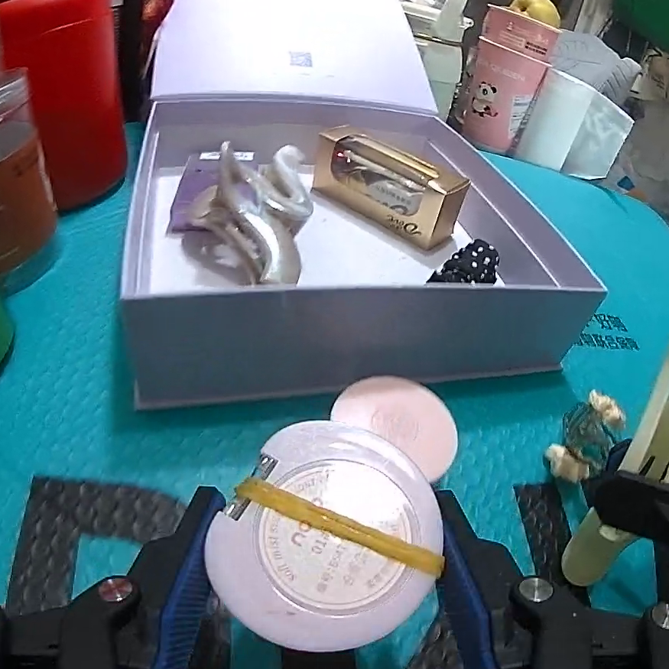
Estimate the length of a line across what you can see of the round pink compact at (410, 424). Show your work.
Actual span: about 4.8 cm
Opposite edges: (350, 386), (455, 452)
Span in the image = sqrt((455 - 350)^2 + (452 - 386)^2) = 124 px
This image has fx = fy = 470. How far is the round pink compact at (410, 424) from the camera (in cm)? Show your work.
Distance from the camera = focal length * actual span / span in the image = 470 * 4.8 / 124 = 18.2 cm
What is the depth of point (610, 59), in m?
0.499
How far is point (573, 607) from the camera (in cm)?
6.8
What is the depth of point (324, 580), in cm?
9.2
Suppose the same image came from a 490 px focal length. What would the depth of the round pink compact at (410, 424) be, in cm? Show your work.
Distance from the camera = focal length * actual span / span in the image = 490 * 4.8 / 124 = 19.0 cm
